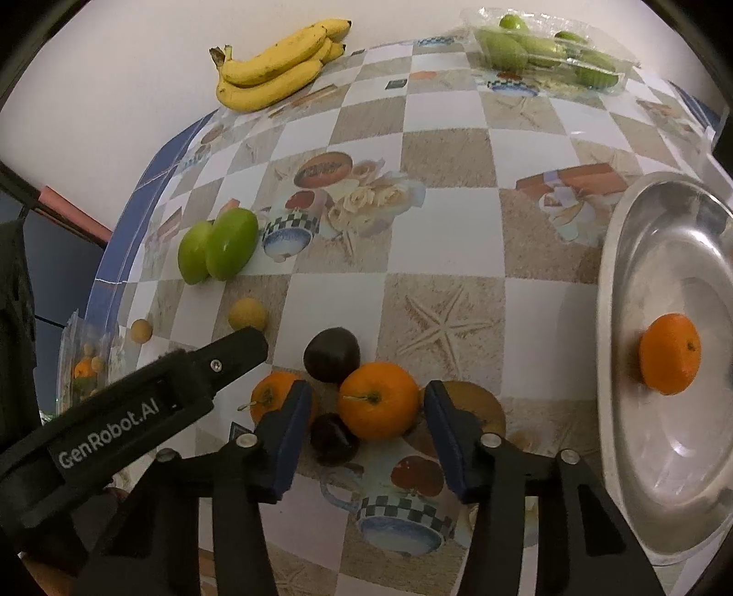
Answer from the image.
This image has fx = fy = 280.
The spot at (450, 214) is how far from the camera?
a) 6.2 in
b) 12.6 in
a)
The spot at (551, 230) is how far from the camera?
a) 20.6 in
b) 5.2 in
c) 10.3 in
b)
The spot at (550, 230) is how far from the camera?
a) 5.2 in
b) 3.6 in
a)
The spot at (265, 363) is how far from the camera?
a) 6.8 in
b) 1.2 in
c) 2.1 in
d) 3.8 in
a)
